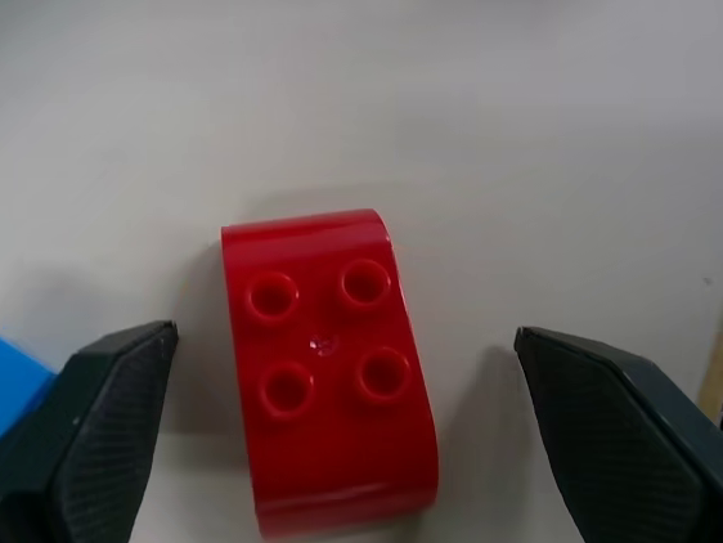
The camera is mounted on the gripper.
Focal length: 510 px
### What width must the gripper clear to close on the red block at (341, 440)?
3.1 centimetres.

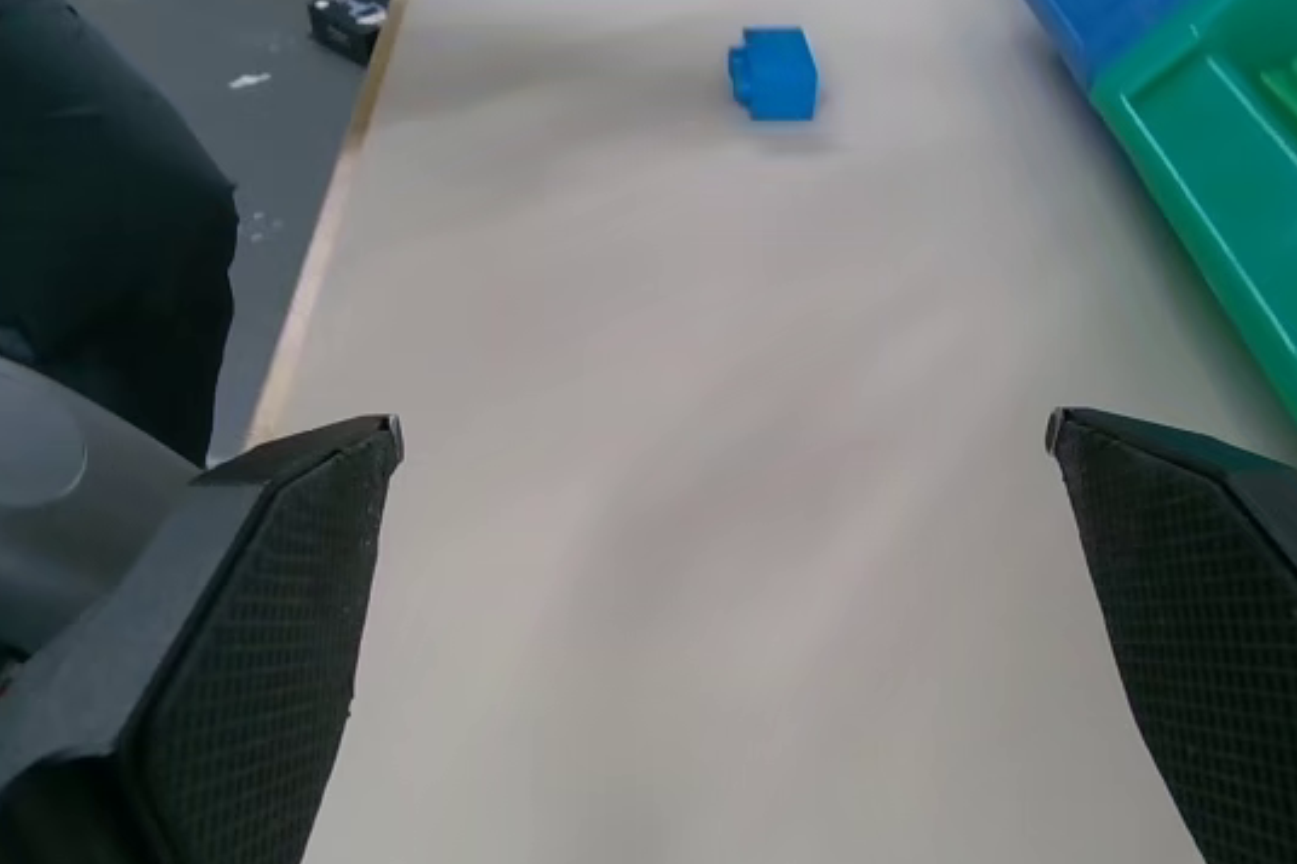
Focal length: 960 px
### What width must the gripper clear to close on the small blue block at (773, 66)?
2.5 centimetres.

